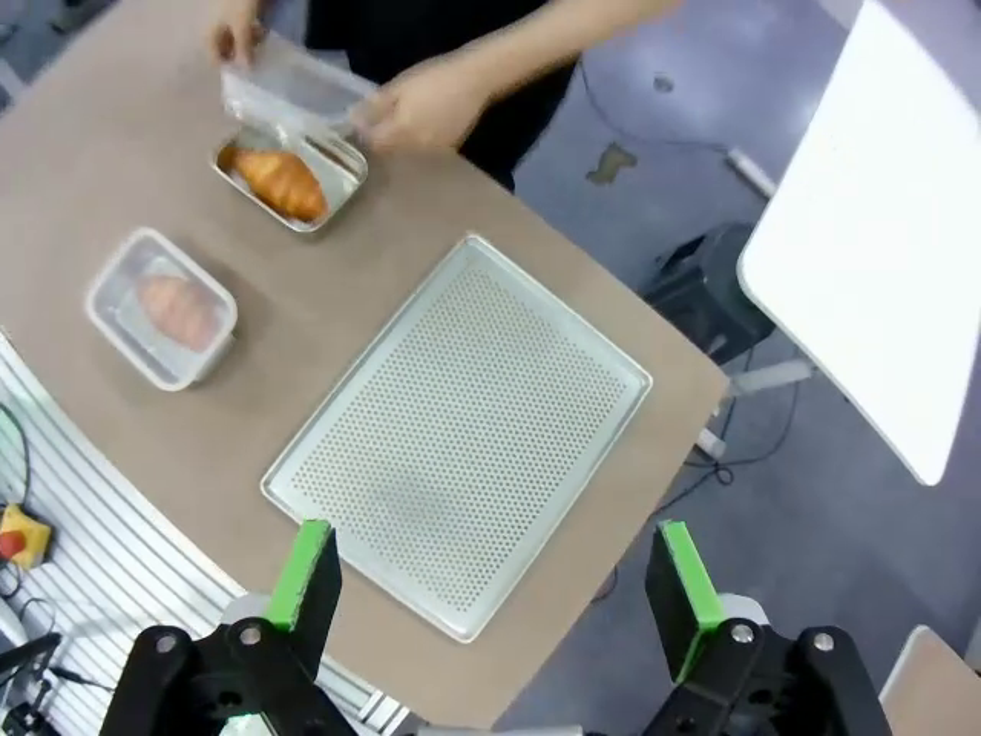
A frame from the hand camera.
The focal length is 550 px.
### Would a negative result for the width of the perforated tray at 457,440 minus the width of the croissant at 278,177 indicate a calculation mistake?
Yes

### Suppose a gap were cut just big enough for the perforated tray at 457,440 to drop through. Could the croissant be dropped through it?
Yes

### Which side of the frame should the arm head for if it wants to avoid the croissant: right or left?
Right

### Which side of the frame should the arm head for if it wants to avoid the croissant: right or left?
Right

